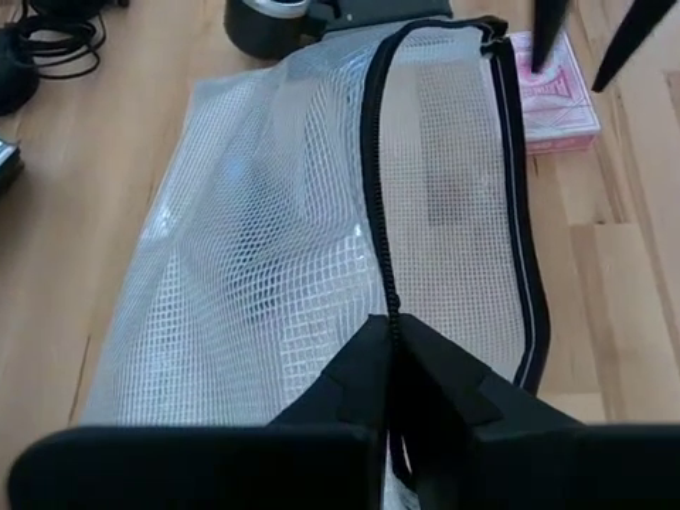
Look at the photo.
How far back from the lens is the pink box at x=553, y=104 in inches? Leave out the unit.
11.8
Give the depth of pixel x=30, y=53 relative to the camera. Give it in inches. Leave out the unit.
14.8
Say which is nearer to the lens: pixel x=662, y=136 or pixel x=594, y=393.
pixel x=594, y=393
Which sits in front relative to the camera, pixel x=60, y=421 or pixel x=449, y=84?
pixel x=60, y=421
